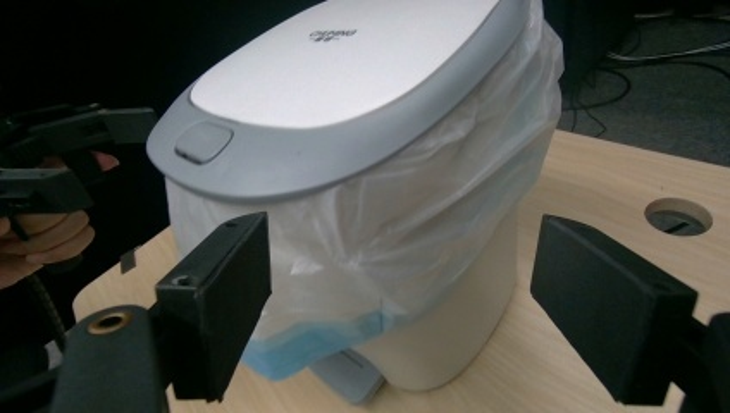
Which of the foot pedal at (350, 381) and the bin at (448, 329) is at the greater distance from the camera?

foot pedal

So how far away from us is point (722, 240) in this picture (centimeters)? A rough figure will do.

32

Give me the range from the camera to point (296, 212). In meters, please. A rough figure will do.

0.15

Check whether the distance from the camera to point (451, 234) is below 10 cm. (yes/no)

No.

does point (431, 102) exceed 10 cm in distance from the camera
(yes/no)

Yes.

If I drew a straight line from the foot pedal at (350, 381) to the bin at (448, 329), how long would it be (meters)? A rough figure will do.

0.11

